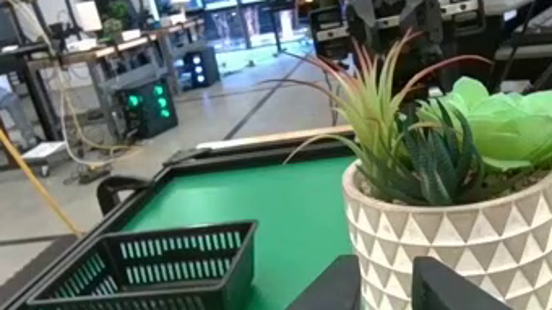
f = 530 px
1. Someone directly in front of the camera, looking back at it, wants to face the potted succulent. Should they turn left or right?
left
2. If the wrist camera were remounted upside down, on which side of the potted succulent would the gripper show up in its photos, right or left?
right
